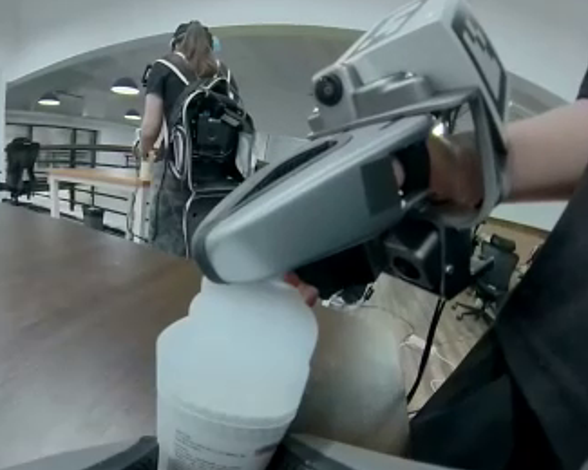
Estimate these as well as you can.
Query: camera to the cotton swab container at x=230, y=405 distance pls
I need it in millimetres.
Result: around 73 millimetres
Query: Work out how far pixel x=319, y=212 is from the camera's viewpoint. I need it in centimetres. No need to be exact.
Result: around 10 centimetres
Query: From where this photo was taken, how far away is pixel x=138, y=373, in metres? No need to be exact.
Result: around 0.13 metres
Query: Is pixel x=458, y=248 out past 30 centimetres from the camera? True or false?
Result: false
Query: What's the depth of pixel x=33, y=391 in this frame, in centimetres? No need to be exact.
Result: around 9 centimetres
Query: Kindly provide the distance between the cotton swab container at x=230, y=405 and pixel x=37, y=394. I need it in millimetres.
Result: around 123 millimetres
